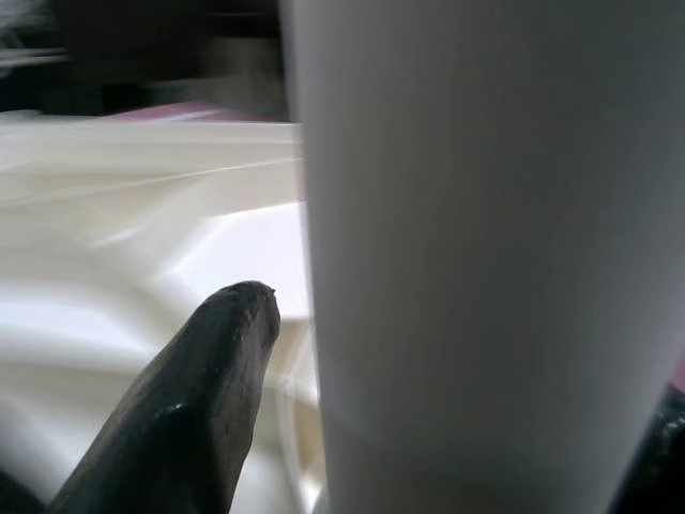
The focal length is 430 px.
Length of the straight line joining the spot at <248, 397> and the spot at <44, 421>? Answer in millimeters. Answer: Best guess: 158 millimeters.
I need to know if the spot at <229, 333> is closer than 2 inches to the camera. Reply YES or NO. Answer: NO
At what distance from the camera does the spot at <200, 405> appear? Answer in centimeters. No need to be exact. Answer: The depth is 6 centimeters.
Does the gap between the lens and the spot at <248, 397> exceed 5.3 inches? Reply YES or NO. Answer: NO
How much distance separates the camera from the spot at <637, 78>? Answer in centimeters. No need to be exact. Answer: Somewhere near 4 centimeters.
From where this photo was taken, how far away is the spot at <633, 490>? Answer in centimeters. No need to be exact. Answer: 7 centimeters from the camera.
